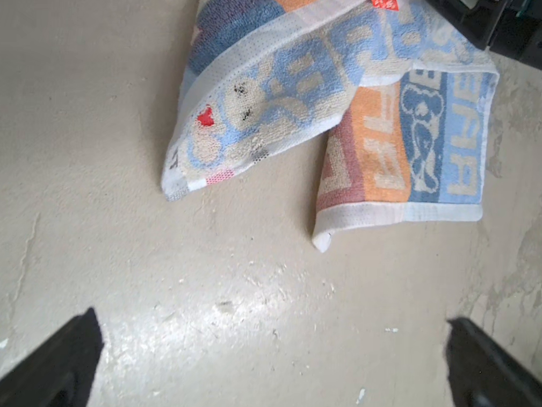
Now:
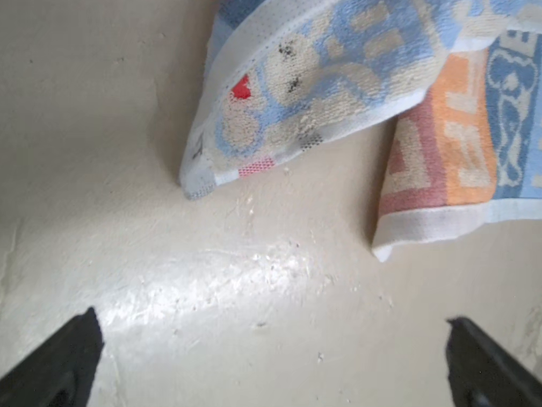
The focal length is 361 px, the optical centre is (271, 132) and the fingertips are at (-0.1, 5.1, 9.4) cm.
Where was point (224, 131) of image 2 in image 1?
[194, 150]
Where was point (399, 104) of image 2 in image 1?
[322, 125]
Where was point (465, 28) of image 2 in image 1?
[371, 69]
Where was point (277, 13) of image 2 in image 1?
[226, 64]
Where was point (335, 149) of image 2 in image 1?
[280, 163]
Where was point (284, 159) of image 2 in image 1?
[240, 170]
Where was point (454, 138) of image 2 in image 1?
[372, 151]
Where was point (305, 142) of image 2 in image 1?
[255, 157]
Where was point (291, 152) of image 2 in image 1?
[245, 164]
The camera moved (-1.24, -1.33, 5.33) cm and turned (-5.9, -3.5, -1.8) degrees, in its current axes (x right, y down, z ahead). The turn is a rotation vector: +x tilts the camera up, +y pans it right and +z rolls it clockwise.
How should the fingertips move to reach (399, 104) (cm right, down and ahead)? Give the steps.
In image 1: (322, 125)
Lens distortion: small
Without the rotation = (322, 125) rotated by (5.9, 3.5, 1.8) degrees = (346, 89)
Disparity in x = 346 - 399 = -53 px
Pixels from centre = 346 - 271 = 75 px
Depth = (focal length × move right - pixels from centre × move ahead) / disparity = (361 × (-1.24) - 75 × 5.33) / (-53) = (-447.64 - 399.75) / (-53) = -847.39 / (-53) = 16.0 cm
Right of the camera = (x - centre x) × depth / focal length = (399 - 271) × 16.0 / 361 = 5.7 cm
Down from the camera = (y - centre y) × depth / focal length = (104 - 132) × 16.0 / 361 = -1.2 cm
From the fingertips = (right, down, depth) - fingertips = (5.7, -1.2, 16.0) - (-0.1, 5.1, 9.4) = (5.8, -6.3, 6.6) cm
Would closing now pinch that exact spot? no
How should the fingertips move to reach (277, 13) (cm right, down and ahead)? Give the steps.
In image 1: (226, 64)
Lens distortion: small
Without the rotation = (226, 64) rotated by (5.9, 3.5, 1.8) degrees = (250, 24)
Disparity in x = 250 - 277 = -27 px
Pixels from centre = 250 - 271 = -21 px
Depth = (focal length × move right - pixels from centre × move ahead) / disparity = (361 × (-1.24) - (-21) × 5.33) / (-27) = (-447.64 - (-111.93)) / (-27) = -335.71 / (-27) = 12.4 cm
Right of the camera ≈ 0.2 cm
Down from the camera ≈ -3.8 cm
From the fingertips = (right, down, depth) - fingertips = (0.2, -3.8, 12.4) - (-0.1, 5.1, 9.4) = (0.3, -8.9, 3.0) cm
Would closing now pinch that exact spot? no
